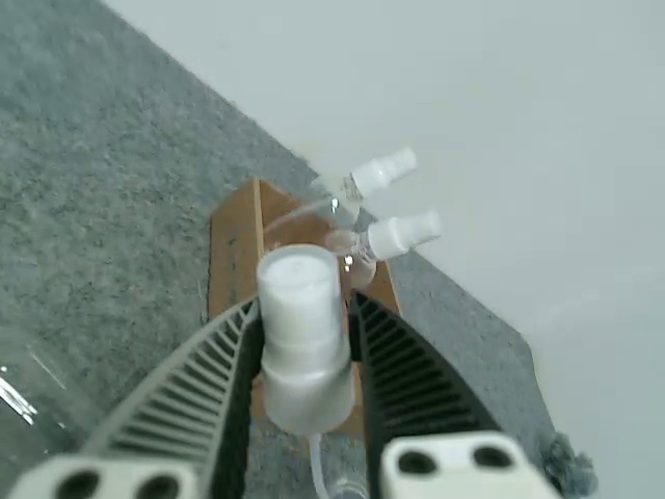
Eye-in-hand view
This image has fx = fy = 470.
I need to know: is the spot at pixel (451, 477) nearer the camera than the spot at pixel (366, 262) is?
Yes.

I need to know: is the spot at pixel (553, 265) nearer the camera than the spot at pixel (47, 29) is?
No.

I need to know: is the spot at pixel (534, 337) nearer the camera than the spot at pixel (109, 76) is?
No.

